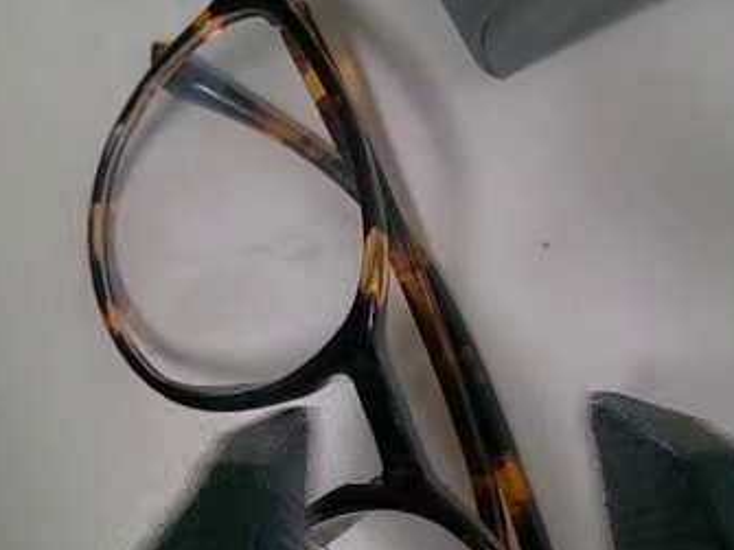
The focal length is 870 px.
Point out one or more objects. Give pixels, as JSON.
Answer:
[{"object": "folded tortoiseshell glasses", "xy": [386, 419]}]

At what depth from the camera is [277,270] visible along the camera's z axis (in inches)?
5.07

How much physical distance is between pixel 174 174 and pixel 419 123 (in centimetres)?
3.8

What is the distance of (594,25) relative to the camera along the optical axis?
13.2 centimetres

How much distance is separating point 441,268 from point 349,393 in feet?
0.074

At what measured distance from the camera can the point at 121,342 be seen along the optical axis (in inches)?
4.99

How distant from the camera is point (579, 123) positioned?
131 millimetres

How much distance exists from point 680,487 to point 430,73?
0.260ft

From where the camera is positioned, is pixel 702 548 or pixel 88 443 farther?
pixel 88 443

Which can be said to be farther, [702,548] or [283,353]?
[283,353]

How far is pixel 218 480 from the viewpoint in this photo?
7.7 cm

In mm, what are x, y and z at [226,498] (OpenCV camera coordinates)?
(-12, 20, 76)

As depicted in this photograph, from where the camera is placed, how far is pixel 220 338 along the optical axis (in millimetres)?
127

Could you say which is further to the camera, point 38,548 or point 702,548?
point 38,548

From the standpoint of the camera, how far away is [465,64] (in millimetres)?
135

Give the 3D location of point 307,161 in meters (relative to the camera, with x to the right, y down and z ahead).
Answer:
(-0.009, -0.017, 0.133)

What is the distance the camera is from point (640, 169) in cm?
12.8

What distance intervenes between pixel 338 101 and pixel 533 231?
0.034m
